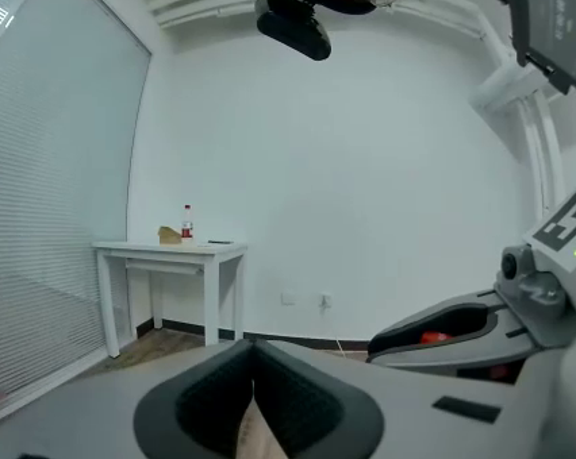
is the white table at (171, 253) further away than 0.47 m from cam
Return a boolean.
True
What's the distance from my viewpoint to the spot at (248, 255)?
Around 1.38 m
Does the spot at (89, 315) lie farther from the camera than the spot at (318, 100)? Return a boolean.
False
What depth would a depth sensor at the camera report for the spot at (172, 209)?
Around 1.38 m
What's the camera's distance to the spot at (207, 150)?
Around 1.39 m
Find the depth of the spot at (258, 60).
Around 1.39 m
